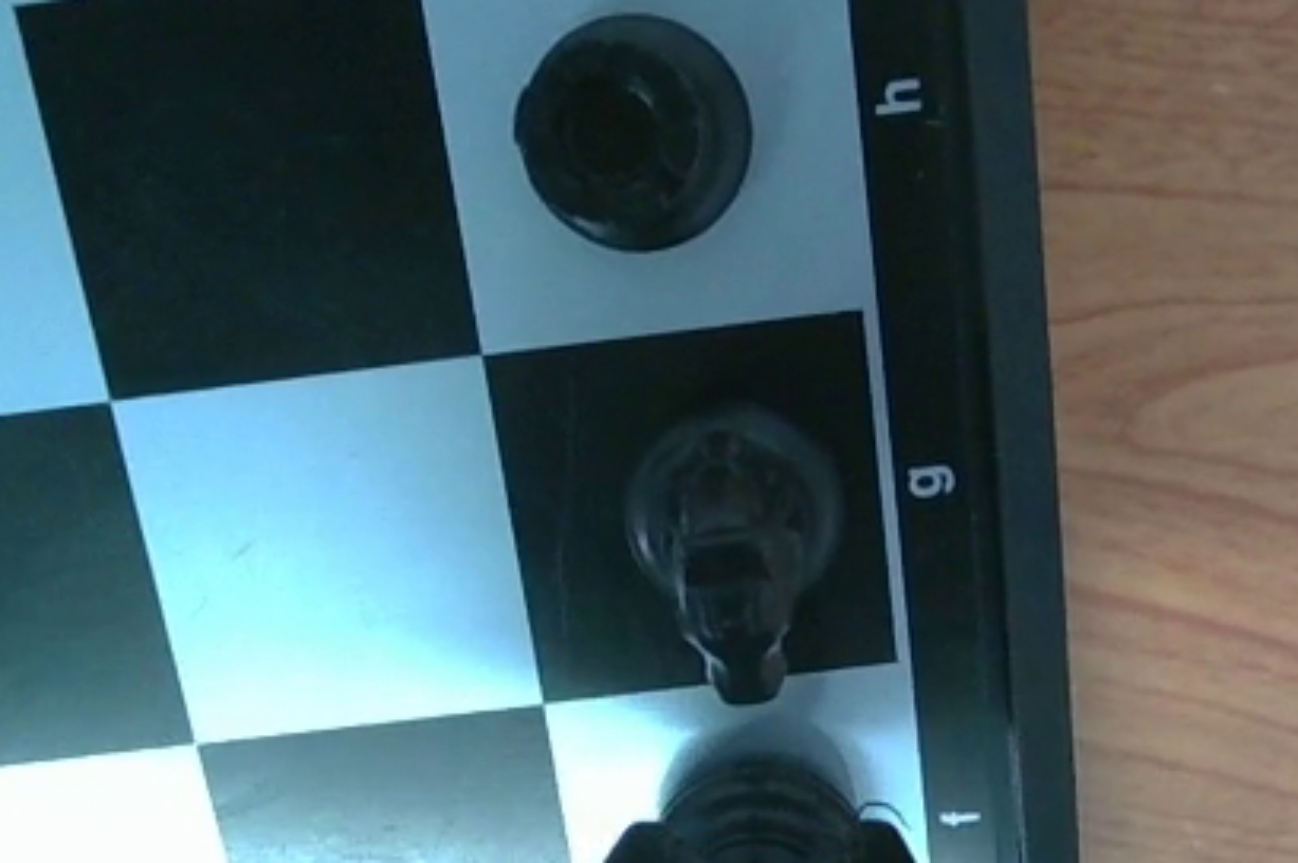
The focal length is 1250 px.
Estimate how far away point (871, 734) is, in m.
0.11
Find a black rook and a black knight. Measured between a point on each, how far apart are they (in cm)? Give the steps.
Black rook: at (639, 131), depth ≈ 9.1 cm
Black knight: at (734, 528), depth ≈ 8.3 cm
Gap in the image plane ≈ 2.9 cm
Depth gap = 9.1 − 8.3 = 0.8 cm
Distance = √(gap in the image plane² + depth gap²) = √(2.9² + 0.8²) = 3.0 cm
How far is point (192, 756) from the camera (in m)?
0.11
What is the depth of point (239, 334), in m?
0.10
